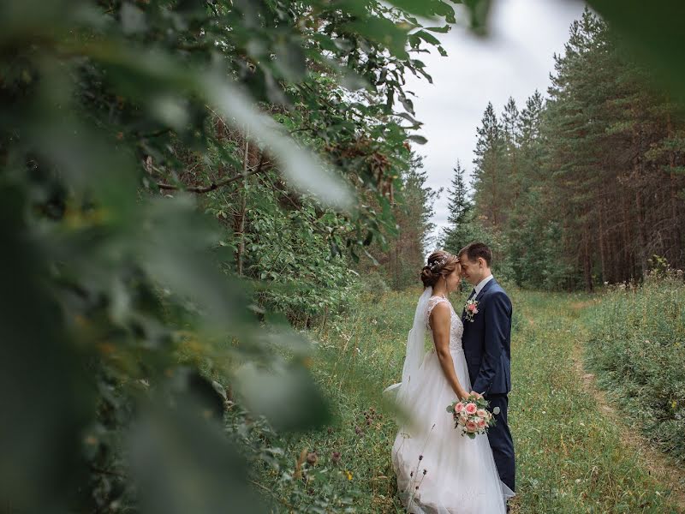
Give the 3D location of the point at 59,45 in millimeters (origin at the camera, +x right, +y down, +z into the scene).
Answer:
(-217, -162, 347)

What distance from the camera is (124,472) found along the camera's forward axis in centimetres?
60

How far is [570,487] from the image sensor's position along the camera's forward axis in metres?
3.74

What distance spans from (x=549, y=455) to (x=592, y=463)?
40 centimetres

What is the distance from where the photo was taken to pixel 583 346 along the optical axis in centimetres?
931

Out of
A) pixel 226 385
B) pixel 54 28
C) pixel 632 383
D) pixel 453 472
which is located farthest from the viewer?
pixel 632 383

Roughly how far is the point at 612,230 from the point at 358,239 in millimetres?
24989

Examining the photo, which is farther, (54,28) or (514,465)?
(514,465)

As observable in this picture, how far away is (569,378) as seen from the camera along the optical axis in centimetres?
682

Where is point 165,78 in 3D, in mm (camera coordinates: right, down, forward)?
(-98, -99, 250)

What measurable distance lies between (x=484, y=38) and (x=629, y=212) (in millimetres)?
24506

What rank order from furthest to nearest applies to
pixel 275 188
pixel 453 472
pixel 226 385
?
pixel 453 472, pixel 275 188, pixel 226 385

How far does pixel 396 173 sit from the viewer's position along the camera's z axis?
3.33ft

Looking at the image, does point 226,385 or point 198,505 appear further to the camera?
point 226,385

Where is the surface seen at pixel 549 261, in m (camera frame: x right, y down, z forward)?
(13.50, 0.31, 28.47)

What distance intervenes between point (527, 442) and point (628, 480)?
968 millimetres

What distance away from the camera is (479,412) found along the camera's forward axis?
326 cm

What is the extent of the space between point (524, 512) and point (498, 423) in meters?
0.73

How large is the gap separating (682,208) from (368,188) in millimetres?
20163

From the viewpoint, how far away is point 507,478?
11.9 feet

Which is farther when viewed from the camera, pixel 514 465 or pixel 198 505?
pixel 514 465

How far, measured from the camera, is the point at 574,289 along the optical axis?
91.2 feet

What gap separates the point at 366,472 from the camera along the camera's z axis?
137 inches
